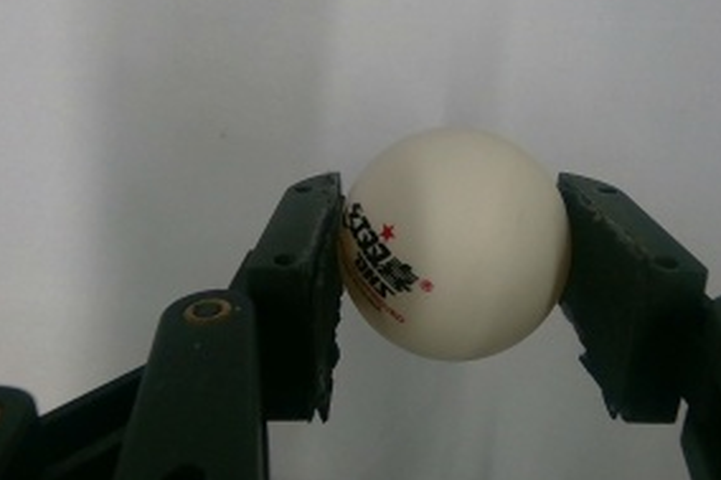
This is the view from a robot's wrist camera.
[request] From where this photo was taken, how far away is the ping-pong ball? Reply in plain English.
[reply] Estimated at 0.067 m.
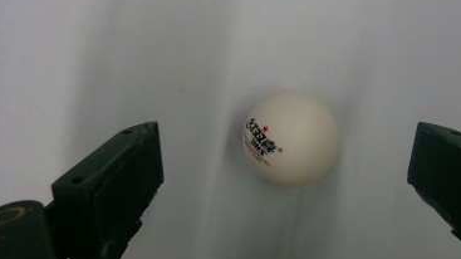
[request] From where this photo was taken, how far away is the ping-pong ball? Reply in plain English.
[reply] Estimated at 0.098 m.
